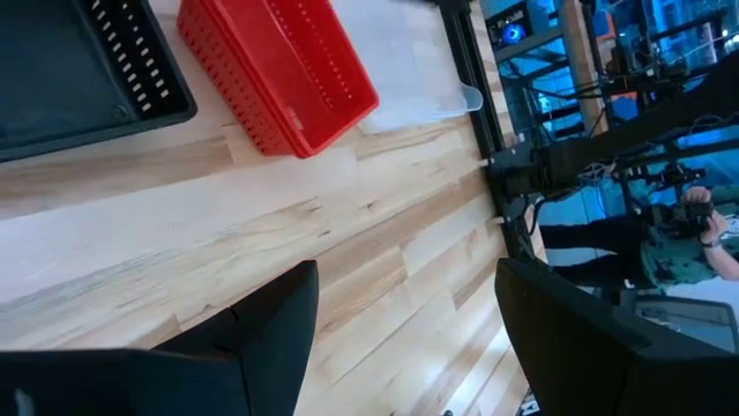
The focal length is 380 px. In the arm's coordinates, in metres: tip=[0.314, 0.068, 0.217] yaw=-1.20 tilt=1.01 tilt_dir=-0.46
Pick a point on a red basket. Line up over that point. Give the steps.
Red basket: pixel (270, 46)
Spot straight below the gripper: (138, 295)
Error right in the picture ≈ 0.075 m
Error up in the picture ≈ 0.234 m
Picture right, in the arm's axes = (cos(yaw), sin(yaw)) = (cos(-1.20), sin(-1.20)) = (0.362, -0.932)
Picture up, in the arm's axes = (-sin(yaw), cos(yaw)) = (0.932, 0.362)
Move = error right · picture right + error up · picture up = 0.075 · (0.362, -0.932) + 0.234 · (0.932, 0.362) = (0.245, 0.015) m
New position = tip + move = (0.314, 0.068) + (0.245, 0.015) = (0.559, 0.083) m
Length of the move = √(0.245² + 0.015²) = 0.245 m
Lined up already (within 0.02 m)? 0.245 ≥ 0.02, so no
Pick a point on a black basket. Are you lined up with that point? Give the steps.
Black basket: pixel (94, 87)
Spot straight below the gripper: (138, 295)
Error right in the picture ≈ -0.048 m
Error up in the picture ≈ 0.135 m
Picture right, in the arm's axes = (cos(yaw), sin(yaw)) = (cos(-1.20), sin(-1.20)) = (0.362, -0.932)
Picture up, in the arm's axes = (-sin(yaw), cos(yaw)) = (0.932, 0.362)
Move = error right · picture right + error up · picture up = -0.048 · (0.362, -0.932) + 0.135 · (0.932, 0.362) = (0.108, 0.094) m
New position = tip + move = (0.314, 0.068) + (0.108, 0.094) = (0.422, 0.162) m
Length of the move = √(0.108² + 0.094²) = 0.143 m
Lined up (within 0.02 m)? 0.143 ≥ 0.02, so no
